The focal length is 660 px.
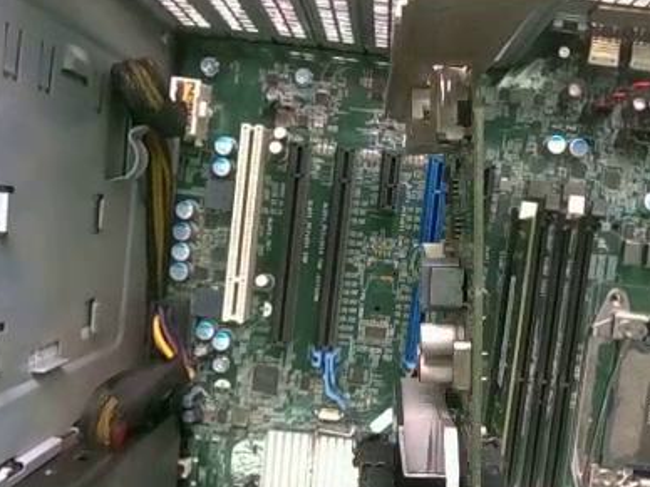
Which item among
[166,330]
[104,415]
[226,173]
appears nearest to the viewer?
[104,415]

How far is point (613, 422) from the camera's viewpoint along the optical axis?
0.28 m

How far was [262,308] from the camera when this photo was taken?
300 millimetres

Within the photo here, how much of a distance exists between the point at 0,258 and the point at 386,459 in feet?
0.40

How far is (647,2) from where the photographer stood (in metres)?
0.24

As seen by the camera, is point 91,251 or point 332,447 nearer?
point 91,251

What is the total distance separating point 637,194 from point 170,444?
229 mm

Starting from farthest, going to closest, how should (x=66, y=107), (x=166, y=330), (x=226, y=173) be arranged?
1. (x=226, y=173)
2. (x=166, y=330)
3. (x=66, y=107)

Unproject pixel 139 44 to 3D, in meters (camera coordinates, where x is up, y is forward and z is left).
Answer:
(0.077, 0.266, 0.071)

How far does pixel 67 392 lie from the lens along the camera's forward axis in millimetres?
235

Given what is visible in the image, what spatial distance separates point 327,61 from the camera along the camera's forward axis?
0.970 feet

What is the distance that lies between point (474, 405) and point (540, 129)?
0.20m

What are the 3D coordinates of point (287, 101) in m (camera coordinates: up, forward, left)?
(0.063, 0.298, 0.016)

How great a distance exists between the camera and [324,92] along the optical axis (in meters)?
0.30

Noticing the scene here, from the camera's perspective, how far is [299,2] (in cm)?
23.6

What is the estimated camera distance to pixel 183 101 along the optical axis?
272 mm

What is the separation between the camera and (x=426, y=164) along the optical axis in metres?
0.29

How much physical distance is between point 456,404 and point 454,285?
2.5cm

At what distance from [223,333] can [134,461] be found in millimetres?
72

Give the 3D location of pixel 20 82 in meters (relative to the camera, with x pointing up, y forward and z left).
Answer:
(0.044, 0.190, 0.082)

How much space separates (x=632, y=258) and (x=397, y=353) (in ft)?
0.37

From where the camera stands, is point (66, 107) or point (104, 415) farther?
point (104, 415)
